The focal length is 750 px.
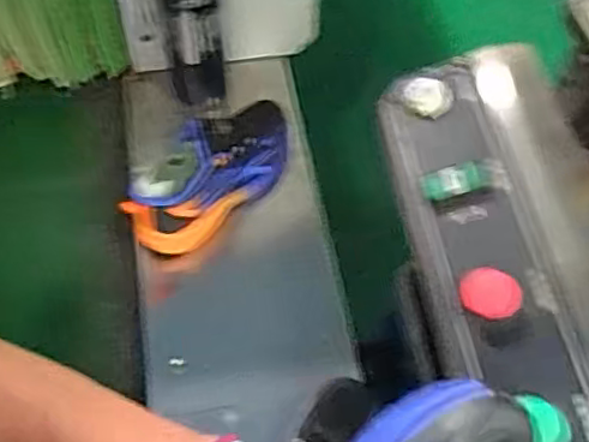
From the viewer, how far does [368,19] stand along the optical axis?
207.0cm

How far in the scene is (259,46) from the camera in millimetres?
1096

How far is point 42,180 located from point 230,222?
29.3 centimetres

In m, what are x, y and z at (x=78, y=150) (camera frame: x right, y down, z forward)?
(-0.310, -0.101, 1.065)

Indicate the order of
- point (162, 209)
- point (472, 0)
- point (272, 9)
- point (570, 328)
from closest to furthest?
1. point (570, 328)
2. point (162, 209)
3. point (272, 9)
4. point (472, 0)

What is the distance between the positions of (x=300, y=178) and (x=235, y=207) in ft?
0.52

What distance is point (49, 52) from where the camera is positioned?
1.05 metres

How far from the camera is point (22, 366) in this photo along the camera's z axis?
387mm

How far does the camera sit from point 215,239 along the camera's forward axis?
38.12 inches

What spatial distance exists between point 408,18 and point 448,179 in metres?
1.46

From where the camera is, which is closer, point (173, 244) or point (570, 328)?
point (570, 328)

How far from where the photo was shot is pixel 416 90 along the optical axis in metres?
0.74

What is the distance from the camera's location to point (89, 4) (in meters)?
0.99

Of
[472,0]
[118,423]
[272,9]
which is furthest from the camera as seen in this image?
[472,0]

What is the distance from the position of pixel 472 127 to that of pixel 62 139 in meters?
0.61

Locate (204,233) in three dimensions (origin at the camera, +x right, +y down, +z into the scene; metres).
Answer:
(-0.112, 0.016, 0.934)

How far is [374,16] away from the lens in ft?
6.77

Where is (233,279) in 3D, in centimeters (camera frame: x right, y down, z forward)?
(-9.7, 9.3, 119.0)

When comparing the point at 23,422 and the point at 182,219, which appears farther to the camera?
the point at 182,219

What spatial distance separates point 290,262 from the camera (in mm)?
1162

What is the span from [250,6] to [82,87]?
276 millimetres

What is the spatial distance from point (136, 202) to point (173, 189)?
0.05 meters

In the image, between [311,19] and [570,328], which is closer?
[570,328]
